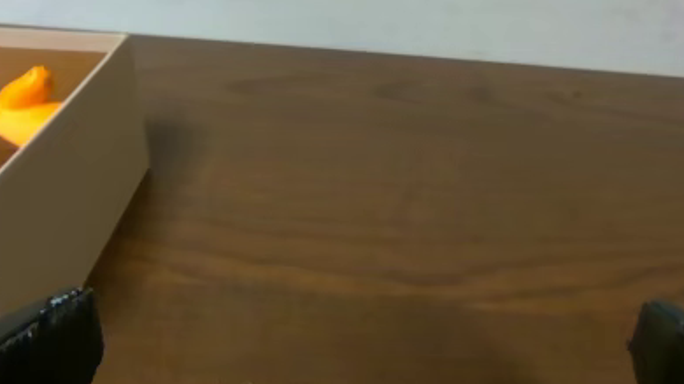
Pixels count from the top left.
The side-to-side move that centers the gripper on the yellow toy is 21.3 centimeters to the left.
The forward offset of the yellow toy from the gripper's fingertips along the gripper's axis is 24.0 centimeters.
